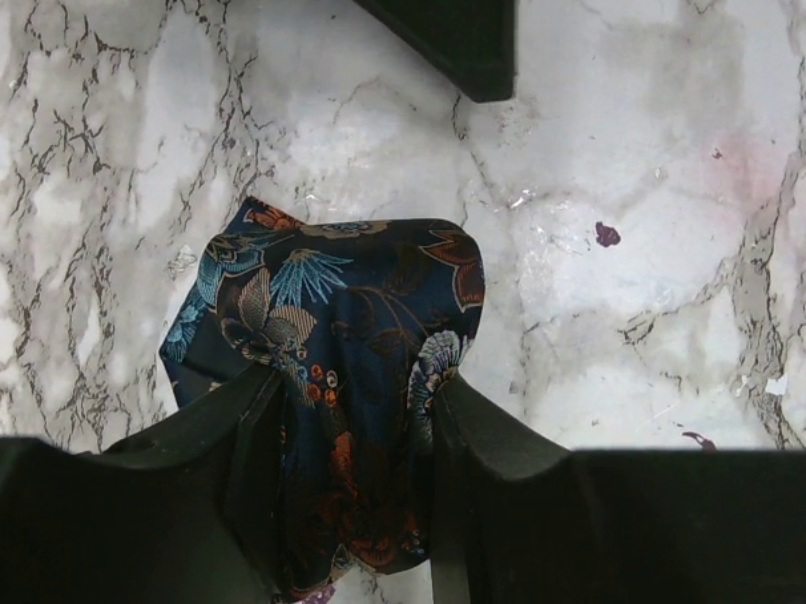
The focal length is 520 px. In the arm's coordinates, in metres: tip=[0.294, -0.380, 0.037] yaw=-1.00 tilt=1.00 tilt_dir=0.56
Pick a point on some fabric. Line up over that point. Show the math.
Fabric: at (363, 310)
Going straight down, the gripper lands at: (363, 356)
Error right in the image ≈ 0.002 m
Error up in the image ≈ 0.008 m
Image right, in the arm's axes = (cos(yaw), sin(yaw)) = (cos(-1.00), sin(-1.00)) = (0.540, -0.841)
Image up, in the arm's axes = (-sin(yaw), cos(yaw)) = (0.841, 0.540)
Move = error right · image right + error up · image up = 0.002 · (0.540, -0.841) + 0.008 · (0.841, 0.540) = (0.008, 0.003) m
Target = tip + move = (0.294, -0.380) + (0.008, 0.003) = (0.302, -0.377) m
Distance to move = √(0.008² + 0.003²) = 0.009 m
Lined up before moving (within 0.02 m)? 0.009 < 0.02, so yes
